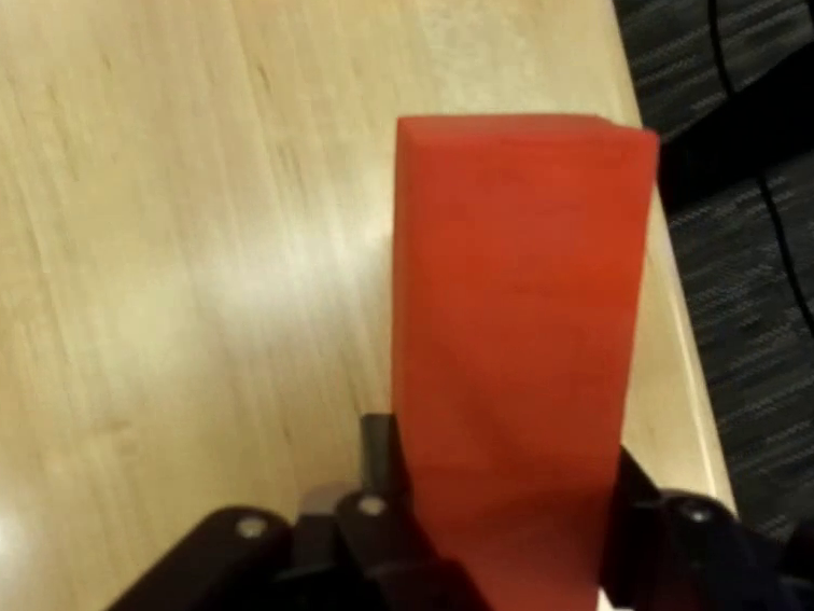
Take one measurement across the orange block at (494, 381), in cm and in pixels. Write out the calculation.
Actual span ≈ 3.9 cm
Edge pixels: (393, 378), (625, 387)
Span in the image = √((625 - 393)² + (387 - 378)²) = 232 px
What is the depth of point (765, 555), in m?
0.121
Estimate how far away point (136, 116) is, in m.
0.219
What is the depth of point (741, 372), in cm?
118.7
